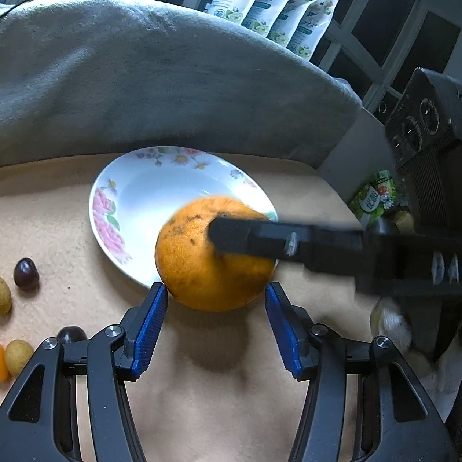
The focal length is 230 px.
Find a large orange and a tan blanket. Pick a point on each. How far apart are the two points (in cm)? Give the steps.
Large orange: at (205, 280), depth: about 10.2 cm
Tan blanket: at (216, 396), depth: about 12.5 cm
Offset in the image plane: about 9.3 cm
Depth offset = 12.5 - 10.2 = 2.3 cm
Straight-line distance = sqrt(offset in the image plane^2 + depth offset^2) = sqrt(9.3^2 + 2.3^2) = 9.6 cm
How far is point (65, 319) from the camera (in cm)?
12.3
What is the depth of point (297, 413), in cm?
12.6
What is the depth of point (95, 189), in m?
0.167
